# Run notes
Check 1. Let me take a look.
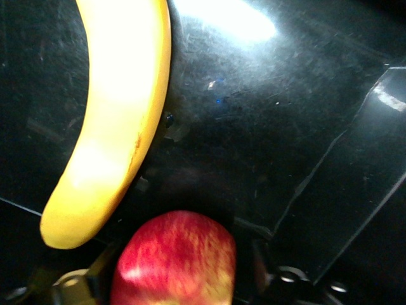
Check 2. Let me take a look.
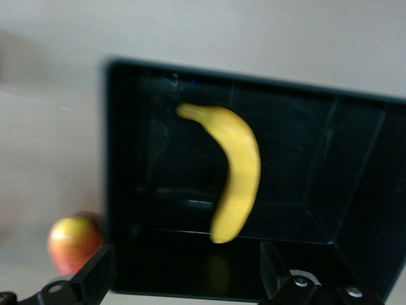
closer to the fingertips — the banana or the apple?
The banana
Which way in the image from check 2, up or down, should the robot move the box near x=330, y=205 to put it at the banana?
Up
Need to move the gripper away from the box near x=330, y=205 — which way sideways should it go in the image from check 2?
Left
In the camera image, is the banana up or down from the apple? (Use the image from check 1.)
Up
